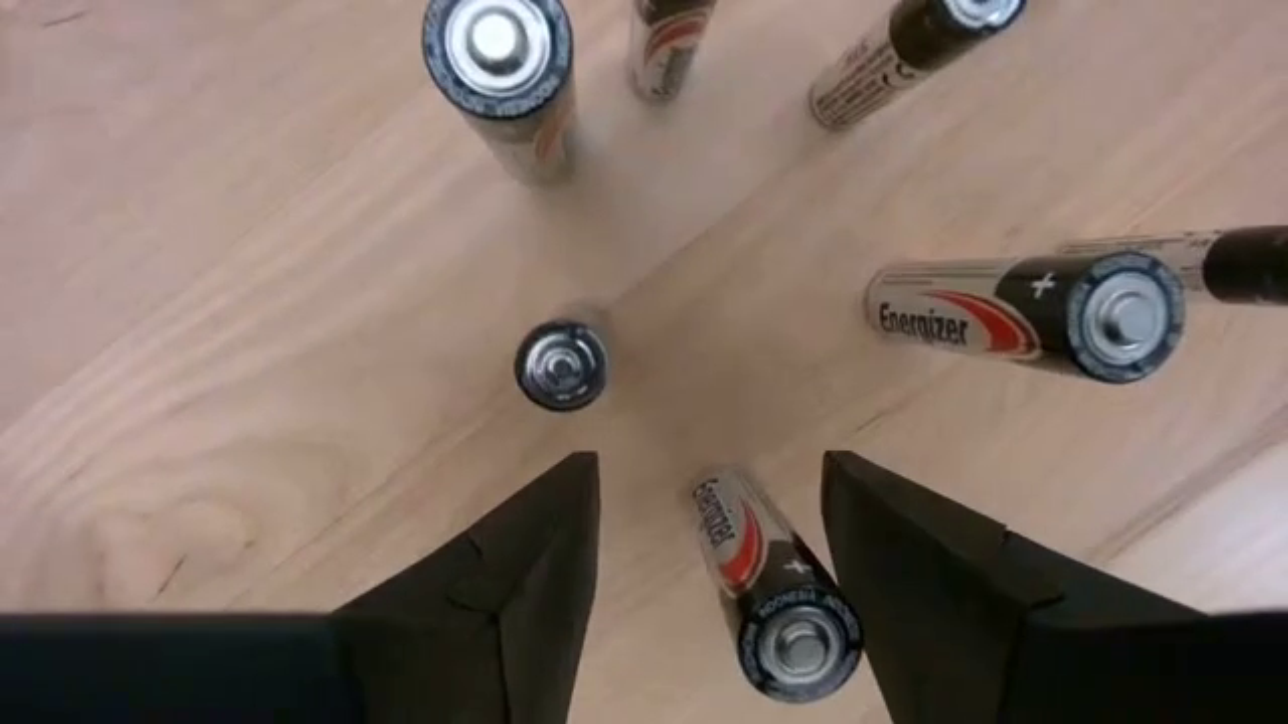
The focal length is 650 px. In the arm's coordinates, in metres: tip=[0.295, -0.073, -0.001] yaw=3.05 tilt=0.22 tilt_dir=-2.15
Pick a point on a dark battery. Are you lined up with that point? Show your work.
Dark battery: at (1075, 314)
Going straight down, the gripper lands at: (709, 482)
Error right in the image ≈ 0.030 m
Error up in the image ≈ 0.031 m
Image right, in the arm's axes = (cos(yaw), sin(yaw)) = (cos(3.05), sin(3.05)) = (-0.996, 0.091)
Image up, in the arm's axes = (-sin(yaw), cos(yaw)) = (-0.091, -0.996)
Move = error right × image right + error up × image up = 0.030 × (-0.996, 0.091) + 0.031 × (-0.091, -0.996) = (-0.033, -0.028) m
Goal = tip + move = (0.295, -0.073) + (-0.033, -0.028) = (0.262, -0.101) m
Distance to move = √((-0.033)² + (-0.028)²) = 0.043 m
Lined up (within 0.02 m)? 0.043 ≥ 0.02, so no
